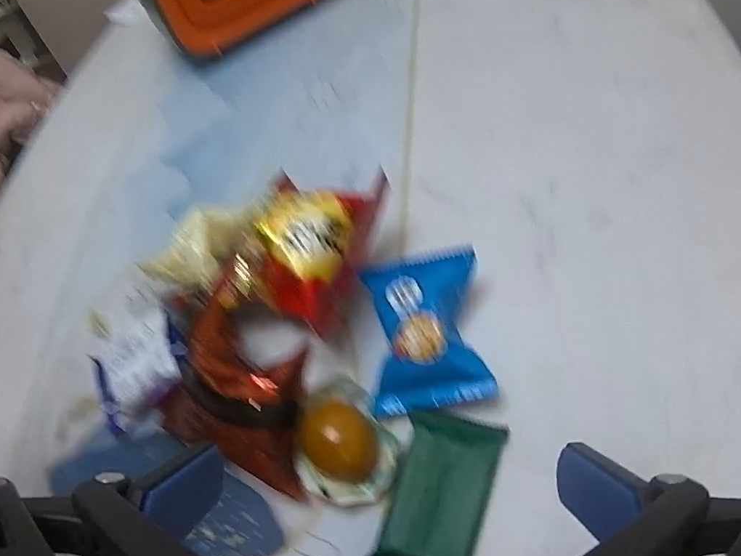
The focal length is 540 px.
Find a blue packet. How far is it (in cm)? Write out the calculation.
Position in the image: (430, 370)
Edges: (411, 259), (436, 407)
Span in pixels = √((436 - 411)² + (407 - 259)²) = 150 px
True span ≈ 8.5 cm
Depth = focal length × true span / span in pixels = 540 × 8.5 / 150 = 30.6 cm
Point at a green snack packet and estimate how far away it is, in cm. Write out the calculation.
Position in the image: (442, 488)
Edges: (395, 484), (485, 509)
Span in pixels = √((485 - 395)² + (509 - 484)²) = 93 px
True span ≈ 4.8 cm
Depth = focal length × true span / span in pixels = 540 × 4.8 / 93 = 27.9 cm
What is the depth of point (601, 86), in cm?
39.4
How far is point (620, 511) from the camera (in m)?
0.097
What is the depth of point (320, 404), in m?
0.283
